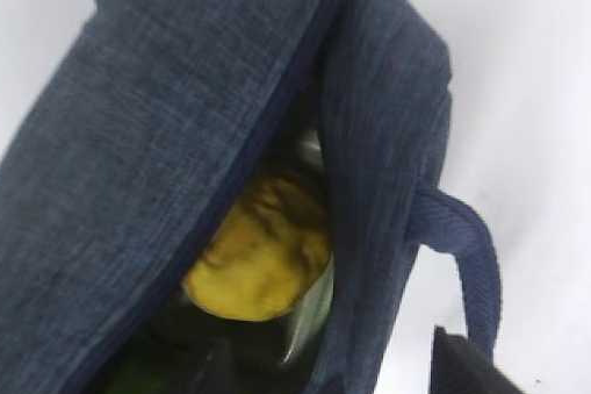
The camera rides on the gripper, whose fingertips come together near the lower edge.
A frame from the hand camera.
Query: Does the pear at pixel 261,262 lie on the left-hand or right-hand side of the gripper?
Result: Left
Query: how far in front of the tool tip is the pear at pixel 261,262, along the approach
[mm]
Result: 94 millimetres
